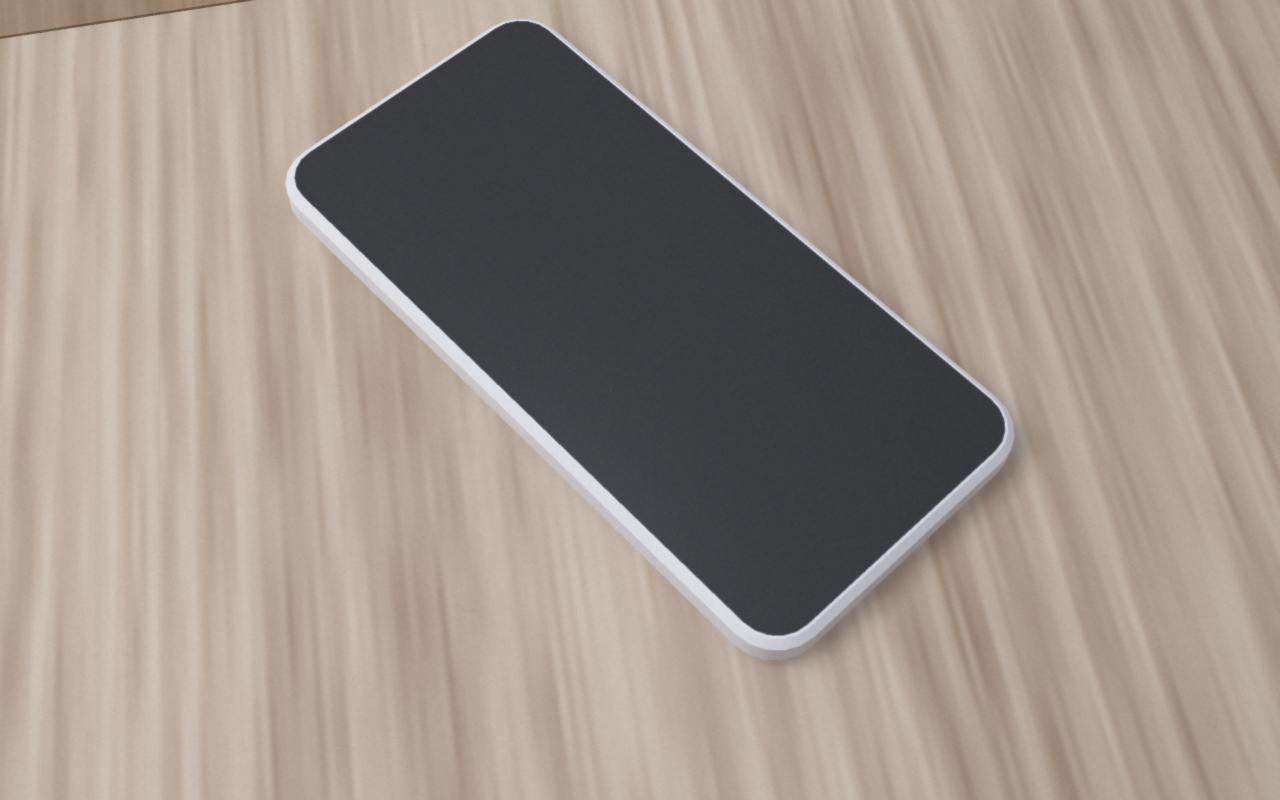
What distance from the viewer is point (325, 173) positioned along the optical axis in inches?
12.92

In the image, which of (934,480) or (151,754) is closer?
(151,754)

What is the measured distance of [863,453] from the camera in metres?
0.298

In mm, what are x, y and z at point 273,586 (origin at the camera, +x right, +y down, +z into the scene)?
(-67, 34, 291)

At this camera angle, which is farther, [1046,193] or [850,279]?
[1046,193]

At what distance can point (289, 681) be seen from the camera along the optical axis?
0.926 ft

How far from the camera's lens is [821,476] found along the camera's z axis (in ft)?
0.969

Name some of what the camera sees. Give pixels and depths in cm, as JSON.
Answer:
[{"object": "phone", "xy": [654, 333], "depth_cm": 31.0}]

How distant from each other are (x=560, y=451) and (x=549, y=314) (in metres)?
0.030

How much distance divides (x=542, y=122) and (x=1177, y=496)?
0.487ft

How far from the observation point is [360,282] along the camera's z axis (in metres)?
0.325

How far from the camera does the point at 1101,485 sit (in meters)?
0.305

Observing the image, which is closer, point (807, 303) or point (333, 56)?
point (807, 303)

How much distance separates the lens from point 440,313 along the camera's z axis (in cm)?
31.2

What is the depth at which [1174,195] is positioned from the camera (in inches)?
13.37

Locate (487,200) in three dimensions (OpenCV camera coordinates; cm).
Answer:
(-3.1, -4.1, 32.5)

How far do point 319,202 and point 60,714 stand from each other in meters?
0.112
